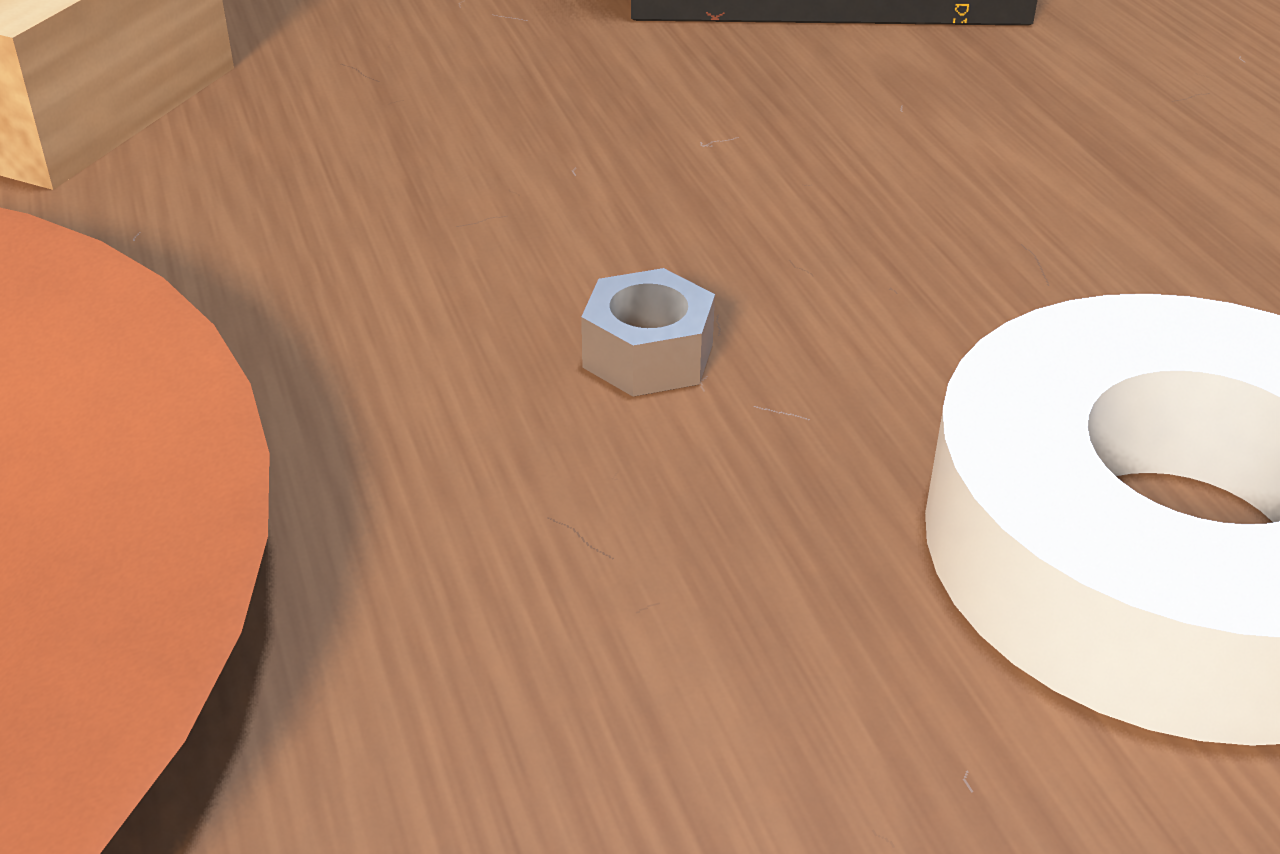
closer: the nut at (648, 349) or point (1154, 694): point (1154, 694)
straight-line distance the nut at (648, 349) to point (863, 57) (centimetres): 13
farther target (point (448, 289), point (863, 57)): point (863, 57)
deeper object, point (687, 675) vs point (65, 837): point (687, 675)
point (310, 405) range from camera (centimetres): 24
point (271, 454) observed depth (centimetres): 23
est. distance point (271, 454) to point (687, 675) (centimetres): 8
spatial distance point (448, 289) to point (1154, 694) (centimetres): 14
